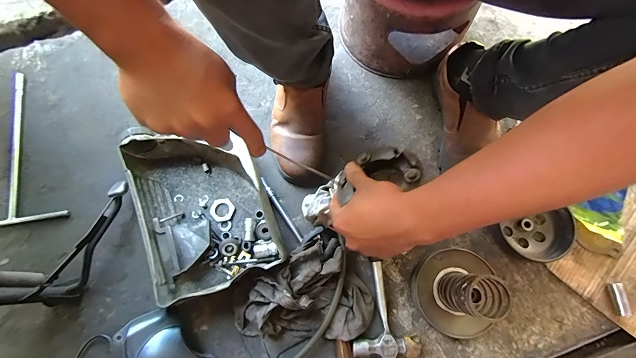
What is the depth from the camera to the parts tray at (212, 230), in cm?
51.7
